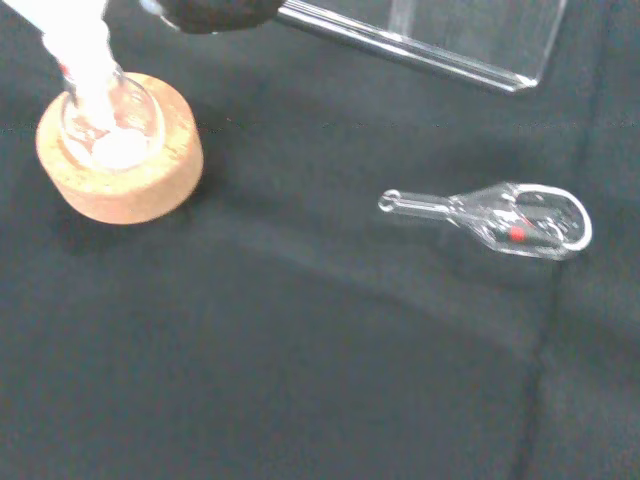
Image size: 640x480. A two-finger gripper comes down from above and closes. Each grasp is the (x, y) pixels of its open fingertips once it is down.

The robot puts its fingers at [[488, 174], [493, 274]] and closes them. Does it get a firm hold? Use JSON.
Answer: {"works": true}

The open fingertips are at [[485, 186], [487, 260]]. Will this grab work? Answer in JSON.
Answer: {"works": true}

